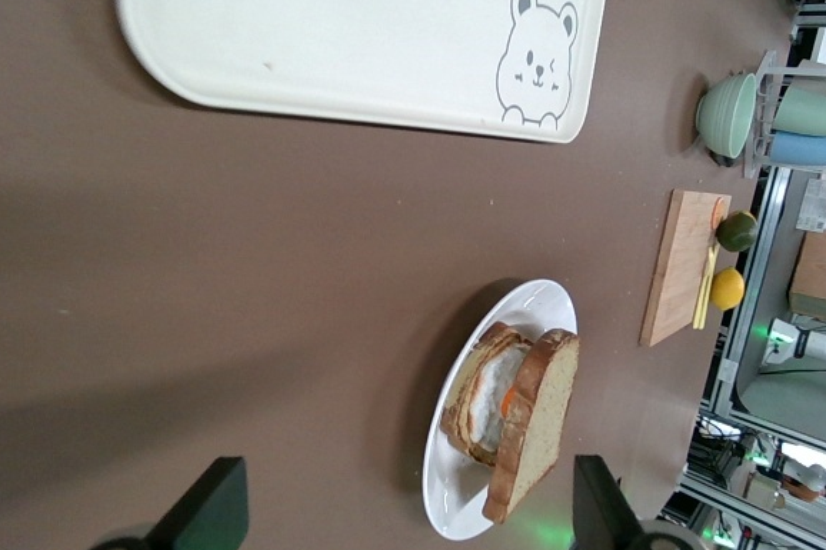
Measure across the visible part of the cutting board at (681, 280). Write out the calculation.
Real size: about 23.8 cm
Edge pixels: (668, 336), (702, 193)
Apparent size = sqrt((702 - 668)^2 + (336 - 193)^2) = 147 px
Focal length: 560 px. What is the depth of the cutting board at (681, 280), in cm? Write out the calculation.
Depth = focal length * real size / apparent size = 560 * 23.8 / 147 = 90.7 cm
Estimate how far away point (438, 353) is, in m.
0.42
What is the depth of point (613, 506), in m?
0.12
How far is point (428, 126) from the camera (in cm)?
34.2
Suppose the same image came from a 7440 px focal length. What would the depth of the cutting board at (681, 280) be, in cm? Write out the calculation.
Depth = focal length * real size / apparent size = 7440 * 23.8 / 147 = 1204.6 cm
